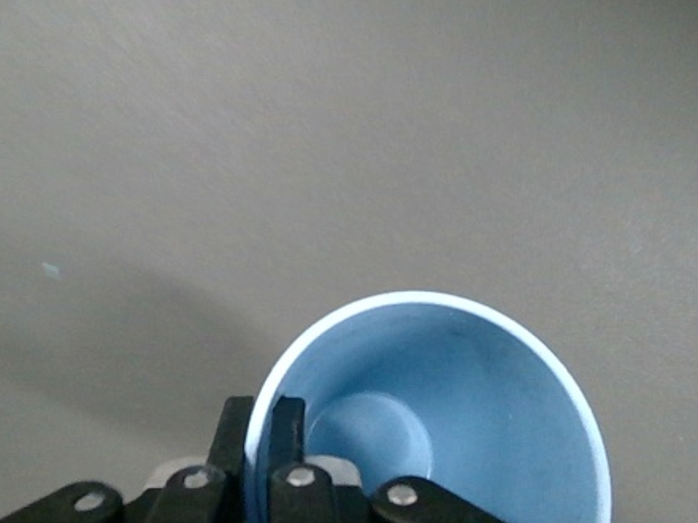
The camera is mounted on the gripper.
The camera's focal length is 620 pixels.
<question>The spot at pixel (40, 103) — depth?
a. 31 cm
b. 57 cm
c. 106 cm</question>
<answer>a</answer>
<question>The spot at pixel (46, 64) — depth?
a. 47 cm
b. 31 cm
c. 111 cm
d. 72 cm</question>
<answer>b</answer>
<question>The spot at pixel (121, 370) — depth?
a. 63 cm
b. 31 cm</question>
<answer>b</answer>
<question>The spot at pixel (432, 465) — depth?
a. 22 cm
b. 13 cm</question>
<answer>a</answer>
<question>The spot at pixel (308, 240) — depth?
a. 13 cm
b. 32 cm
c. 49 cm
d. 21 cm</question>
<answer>b</answer>
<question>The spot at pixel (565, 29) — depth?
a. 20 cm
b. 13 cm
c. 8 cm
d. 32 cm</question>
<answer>d</answer>
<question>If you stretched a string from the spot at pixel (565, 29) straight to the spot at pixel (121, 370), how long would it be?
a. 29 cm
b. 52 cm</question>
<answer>a</answer>
